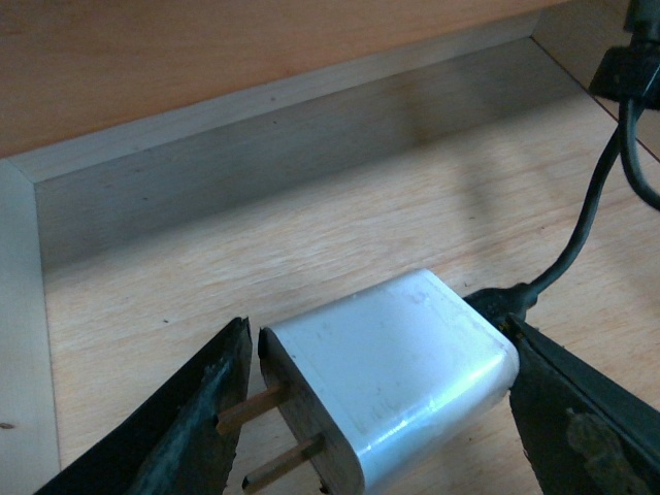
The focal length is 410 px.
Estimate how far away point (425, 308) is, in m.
0.095
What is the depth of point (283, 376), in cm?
8.9
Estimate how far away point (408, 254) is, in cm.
21.1
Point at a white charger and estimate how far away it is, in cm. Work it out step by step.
Location: (376, 375)
Endpoints: (333, 302), (400, 476)
Size in the image = sqrt((400 - 333)^2 + (476 - 302)^2) = 186 px
True size ≈ 3.7 cm
Distance = focal length * true size / size in the image = 410 * 3.7 / 186 = 8.2 cm
